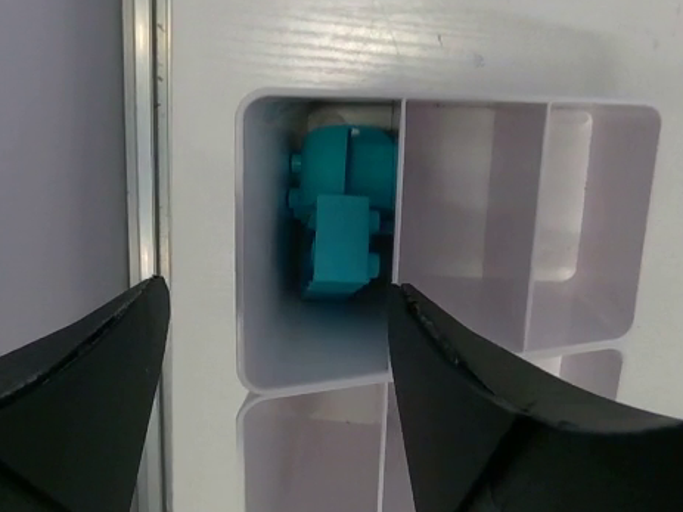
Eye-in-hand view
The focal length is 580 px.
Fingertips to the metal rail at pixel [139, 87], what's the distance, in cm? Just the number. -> 22.0
